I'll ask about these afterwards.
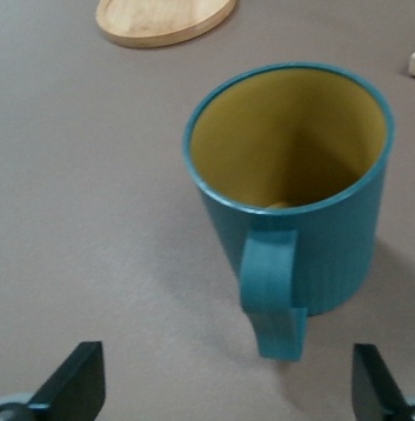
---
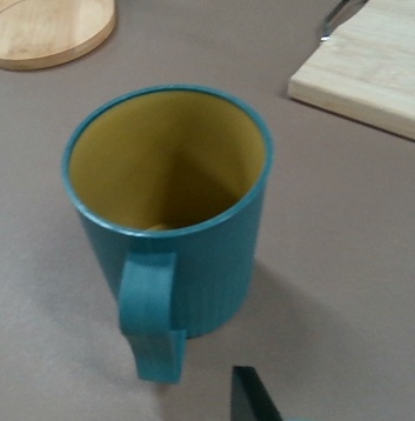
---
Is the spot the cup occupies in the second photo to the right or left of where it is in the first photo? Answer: left
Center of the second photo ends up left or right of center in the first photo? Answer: right
